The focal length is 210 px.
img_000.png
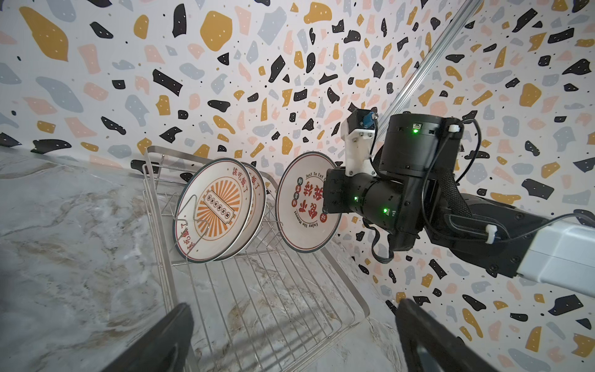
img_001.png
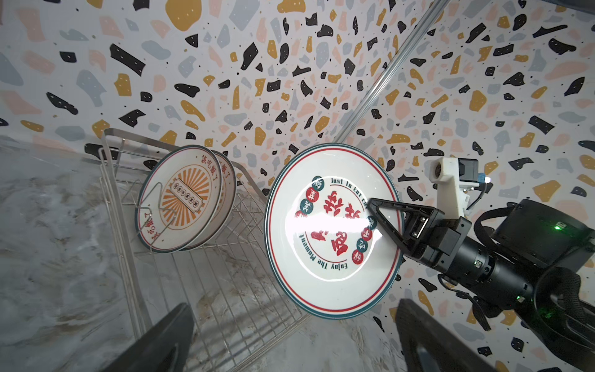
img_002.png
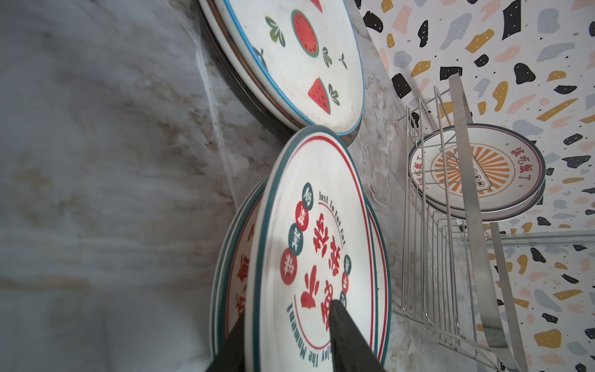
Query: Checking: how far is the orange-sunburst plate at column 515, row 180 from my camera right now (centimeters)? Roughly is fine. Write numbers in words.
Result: thirty-one centimetres
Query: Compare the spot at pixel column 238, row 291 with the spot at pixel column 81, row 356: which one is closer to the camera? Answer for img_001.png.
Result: the spot at pixel column 81, row 356
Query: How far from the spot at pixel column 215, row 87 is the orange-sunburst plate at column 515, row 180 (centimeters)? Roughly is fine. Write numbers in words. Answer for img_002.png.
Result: forty-three centimetres
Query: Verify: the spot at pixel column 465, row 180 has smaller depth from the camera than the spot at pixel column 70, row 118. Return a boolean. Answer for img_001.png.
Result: true
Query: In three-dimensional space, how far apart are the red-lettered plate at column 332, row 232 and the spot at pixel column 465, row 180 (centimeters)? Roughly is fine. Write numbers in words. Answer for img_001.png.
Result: eighteen centimetres
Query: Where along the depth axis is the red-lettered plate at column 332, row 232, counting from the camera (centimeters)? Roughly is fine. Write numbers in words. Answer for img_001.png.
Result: twenty-seven centimetres
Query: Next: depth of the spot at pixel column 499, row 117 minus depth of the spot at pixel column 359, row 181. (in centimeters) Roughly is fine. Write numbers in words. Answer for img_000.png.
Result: twenty-nine centimetres
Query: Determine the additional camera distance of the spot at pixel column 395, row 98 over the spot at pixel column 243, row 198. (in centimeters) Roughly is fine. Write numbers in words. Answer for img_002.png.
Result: thirty-one centimetres
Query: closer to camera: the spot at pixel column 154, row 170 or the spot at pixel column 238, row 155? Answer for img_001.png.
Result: the spot at pixel column 154, row 170
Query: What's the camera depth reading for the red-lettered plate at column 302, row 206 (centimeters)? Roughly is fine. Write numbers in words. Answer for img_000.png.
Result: forty-five centimetres
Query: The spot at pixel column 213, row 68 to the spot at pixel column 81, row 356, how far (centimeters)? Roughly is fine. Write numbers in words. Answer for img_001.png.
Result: forty-nine centimetres
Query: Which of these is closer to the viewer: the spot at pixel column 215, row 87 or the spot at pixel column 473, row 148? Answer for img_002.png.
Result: the spot at pixel column 215, row 87
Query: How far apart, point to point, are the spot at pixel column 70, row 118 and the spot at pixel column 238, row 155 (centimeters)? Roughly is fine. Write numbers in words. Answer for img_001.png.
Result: thirty-six centimetres
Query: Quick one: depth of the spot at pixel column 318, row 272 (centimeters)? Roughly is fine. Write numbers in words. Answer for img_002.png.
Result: fourteen centimetres
